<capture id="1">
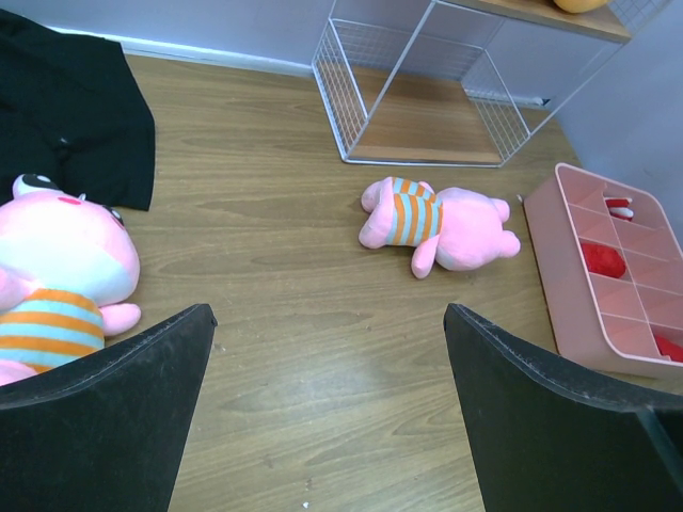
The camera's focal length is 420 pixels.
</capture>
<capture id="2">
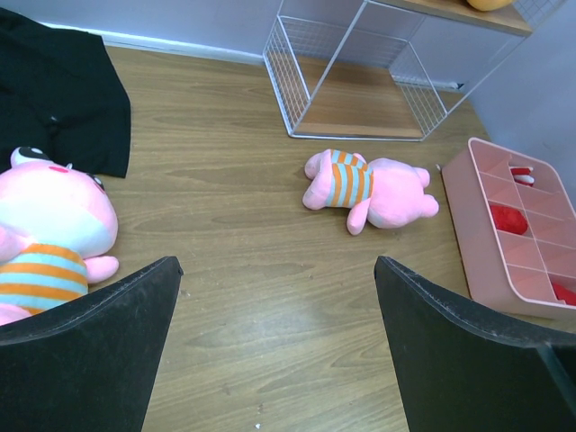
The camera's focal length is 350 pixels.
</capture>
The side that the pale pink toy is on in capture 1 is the left.
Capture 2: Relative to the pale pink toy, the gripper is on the right.
